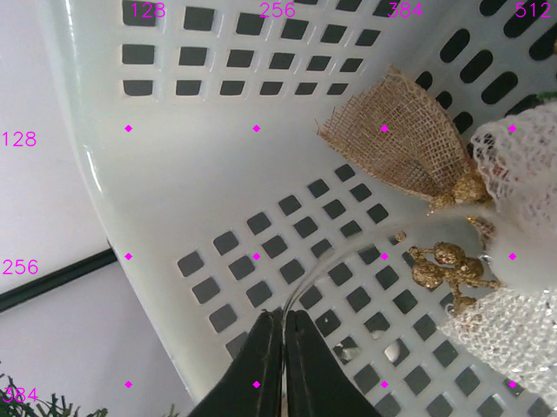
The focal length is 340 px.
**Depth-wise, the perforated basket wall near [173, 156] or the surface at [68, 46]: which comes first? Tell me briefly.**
That's the surface at [68, 46].

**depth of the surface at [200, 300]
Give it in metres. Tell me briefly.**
Depth: 0.109 m.

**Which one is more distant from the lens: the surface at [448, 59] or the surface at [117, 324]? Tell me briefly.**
The surface at [117, 324] is further away.

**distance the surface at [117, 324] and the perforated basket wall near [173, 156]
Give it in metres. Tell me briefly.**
0.814 m or so.

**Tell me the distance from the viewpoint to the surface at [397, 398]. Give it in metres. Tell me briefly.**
0.107 m or so.

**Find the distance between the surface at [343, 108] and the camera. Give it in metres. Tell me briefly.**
Around 0.126 m.

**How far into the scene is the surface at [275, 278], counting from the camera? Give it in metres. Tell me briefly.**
0.116 m, roughly.

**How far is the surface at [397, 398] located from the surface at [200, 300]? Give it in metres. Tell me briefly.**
Roughly 0.070 m.

